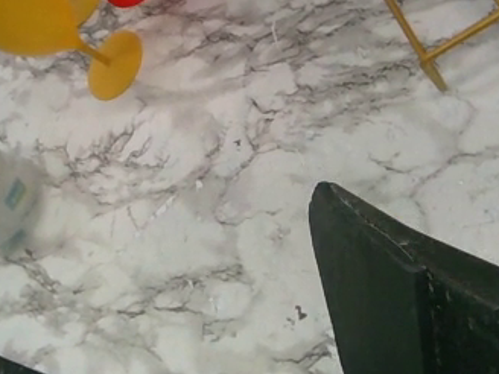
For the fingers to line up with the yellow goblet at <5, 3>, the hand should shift 5 in left.
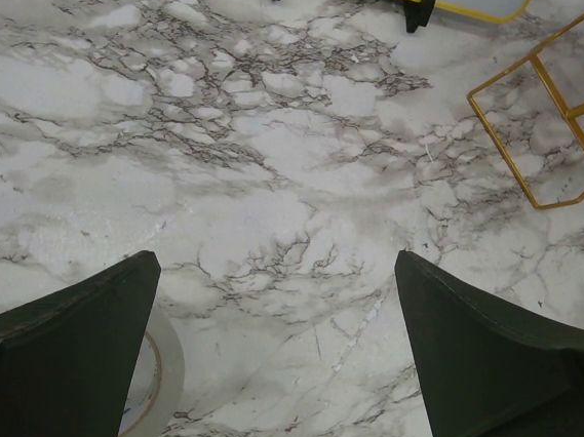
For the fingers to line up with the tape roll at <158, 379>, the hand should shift 3 in left.
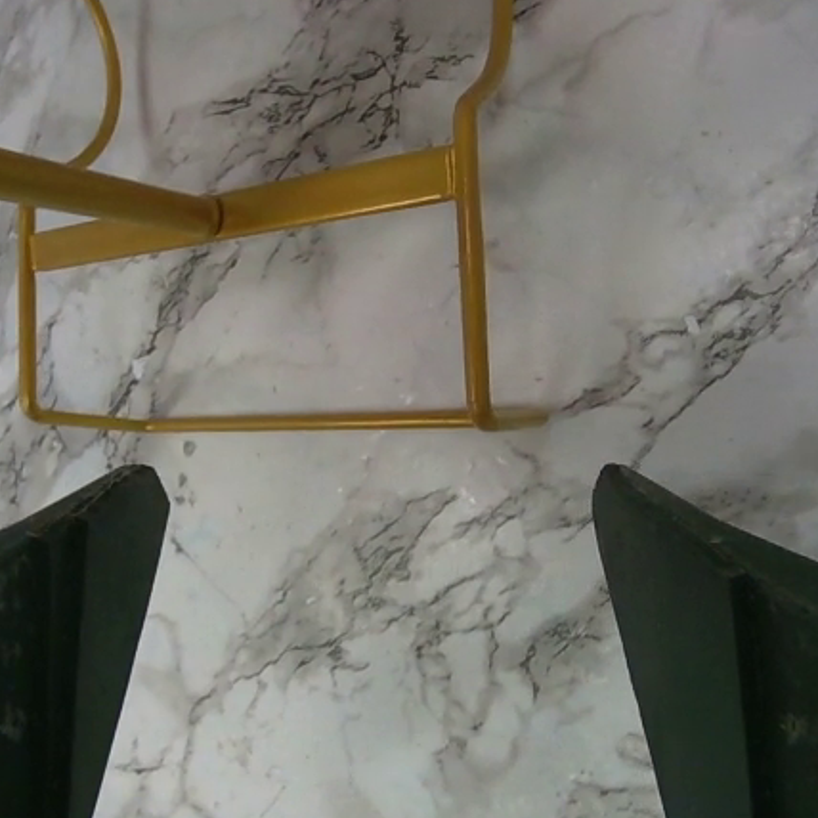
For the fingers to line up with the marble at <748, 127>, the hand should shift 3 in right.
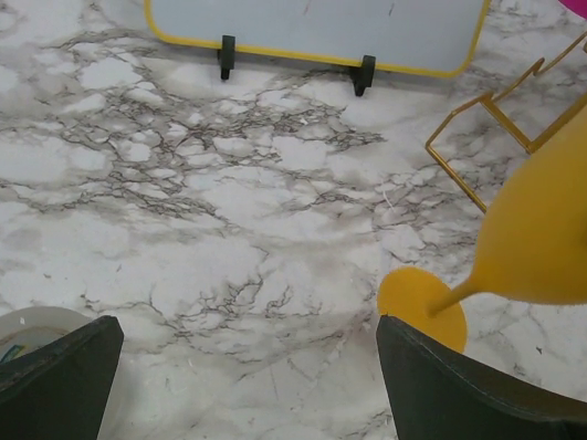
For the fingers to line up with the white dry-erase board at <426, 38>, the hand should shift 7 in right.
